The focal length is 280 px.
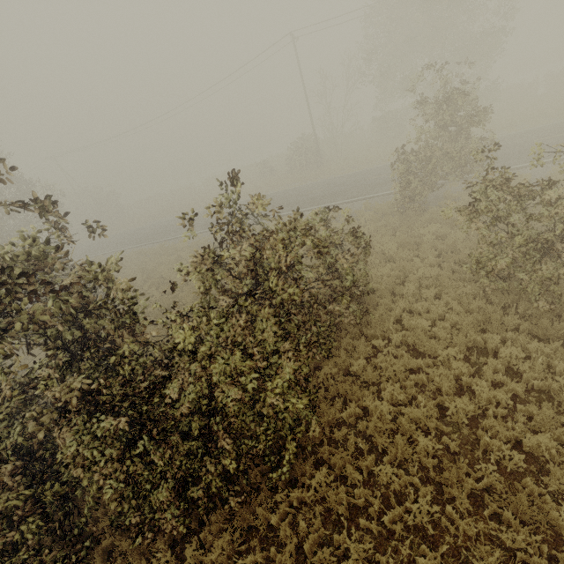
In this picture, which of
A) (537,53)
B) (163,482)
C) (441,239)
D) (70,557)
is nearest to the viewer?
(163,482)

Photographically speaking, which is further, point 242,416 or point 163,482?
point 242,416

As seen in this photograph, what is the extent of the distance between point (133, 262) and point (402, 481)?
24.7 metres

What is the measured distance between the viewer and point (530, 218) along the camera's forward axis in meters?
6.61

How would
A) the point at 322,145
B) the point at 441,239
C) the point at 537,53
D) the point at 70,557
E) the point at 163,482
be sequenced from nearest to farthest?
1. the point at 163,482
2. the point at 70,557
3. the point at 441,239
4. the point at 322,145
5. the point at 537,53

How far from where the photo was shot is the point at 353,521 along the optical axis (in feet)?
17.8

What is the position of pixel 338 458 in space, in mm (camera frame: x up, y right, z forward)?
(-3713, 1194, 5926)

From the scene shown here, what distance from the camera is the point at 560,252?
262 inches

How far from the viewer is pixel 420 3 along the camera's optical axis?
20984 mm

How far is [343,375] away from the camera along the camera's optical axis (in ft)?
27.0

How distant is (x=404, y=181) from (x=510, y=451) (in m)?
11.0

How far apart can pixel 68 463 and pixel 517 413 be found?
8.60 m

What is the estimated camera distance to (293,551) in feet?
16.7

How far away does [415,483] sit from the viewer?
18.1ft

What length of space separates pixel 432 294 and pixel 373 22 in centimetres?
2958

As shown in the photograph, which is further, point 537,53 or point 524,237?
point 537,53

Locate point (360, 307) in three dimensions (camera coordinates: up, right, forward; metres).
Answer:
(-0.79, 2.39, 8.55)

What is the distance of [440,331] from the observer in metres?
7.96

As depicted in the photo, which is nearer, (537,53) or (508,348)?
(508,348)

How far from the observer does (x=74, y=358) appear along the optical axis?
5.55 m

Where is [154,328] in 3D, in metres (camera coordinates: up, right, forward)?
(-2.19, -6.04, 13.38)
